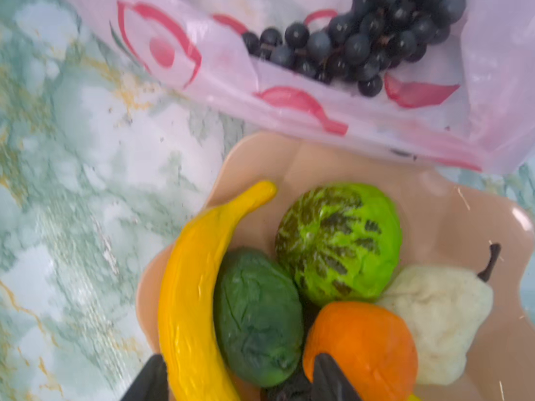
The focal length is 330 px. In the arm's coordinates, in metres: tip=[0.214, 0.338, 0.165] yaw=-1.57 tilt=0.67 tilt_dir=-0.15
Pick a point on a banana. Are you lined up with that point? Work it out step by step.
Banana: pixel (197, 307)
Where the gripper would land, going straight down: (214, 319)
Error right in the image ~ -0.010 m
Error up in the image ~ 0.007 m
Image right, in the arm's axes = (cos(yaw), sin(yaw)) = (cos(-1.57), sin(-1.57)) = (0.001, -1.000)
Image up, in the arm's axes = (-sin(yaw), cos(yaw)) = (1.000, 0.001)
Move = error right * image right + error up * image up = -0.010 * (0.001, -1.000) + 0.007 * (1.000, 0.001) = (0.007, 0.010) m
Goal = tip + move = (0.214, 0.338) + (0.007, 0.010) = (0.221, 0.348) m
Length of the move = sqrt(0.007**2 + 0.010**2) = 0.012 m
Lined up (within 0.02 m)? 0.012 < 0.02, so yes
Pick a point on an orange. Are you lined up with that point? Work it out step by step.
Orange: pixel (361, 355)
Where the gripper would land, going straight down: (214, 319)
Error right in the image ~ 0.068 m
Error up in the image ~ -0.011 m
Image right, in the arm's axes = (cos(yaw), sin(yaw)) = (cos(-1.57), sin(-1.57)) = (0.001, -1.000)
Image up, in the arm's axes = (-sin(yaw), cos(yaw)) = (1.000, 0.001)
Move = error right * image right + error up * image up = 0.068 * (0.001, -1.000) + (-0.011) * (1.000, 0.001) = (-0.011, -0.068) m
Goal = tip + move = (0.214, 0.338) + (-0.011, -0.068) = (0.203, 0.270) m
Length of the move = sqrt((-0.011)**2 + (-0.068)**2) = 0.069 m
Lined up (within 0.02 m)? 0.069 >= 0.02, so no
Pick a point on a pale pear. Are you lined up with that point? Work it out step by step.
Pale pear: pixel (439, 321)
Where the gripper would land, going straight down: (214, 319)
Error right in the image ~ 0.124 m
Error up in the image ~ 0.000 m
Image right, in the arm's axes = (cos(yaw), sin(yaw)) = (cos(-1.57), sin(-1.57)) = (0.001, -1.000)
Image up, in the arm's axes = (-sin(yaw), cos(yaw)) = (1.000, 0.001)
Move = error right * image right + error up * image up = 0.124 * (0.001, -1.000) + 0.000 * (1.000, 0.001) = (0.000, -0.124) m
Goal = tip + move = (0.214, 0.338) + (0.000, -0.124) = (0.214, 0.214) m
Length of the move = sqrt(0.000**2 + (-0.124)**2) = 0.124 m
Lined up (within 0.02 m)? 0.124 >= 0.02, so no
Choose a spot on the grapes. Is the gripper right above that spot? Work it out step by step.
Grapes: pixel (369, 33)
Where the gripper would land, going straight down: (214, 319)
Error right in the image ~ 0.112 m
Error up in the image ~ 0.186 m
Image right, in the arm's axes = (cos(yaw), sin(yaw)) = (cos(-1.57), sin(-1.57)) = (0.001, -1.000)
Image up, in the arm's axes = (-sin(yaw), cos(yaw)) = (1.000, 0.001)
Move = error right * image right + error up * image up = 0.112 * (0.001, -1.000) + 0.186 * (1.000, 0.001) = (0.186, -0.112) m
Goal = tip + move = (0.214, 0.338) + (0.186, -0.112) = (0.400, 0.226) m
Length of the move = sqrt(0.186**2 + (-0.112)**2) = 0.217 m
Lined up (within 0.02 m)? 0.217 >= 0.02, so no
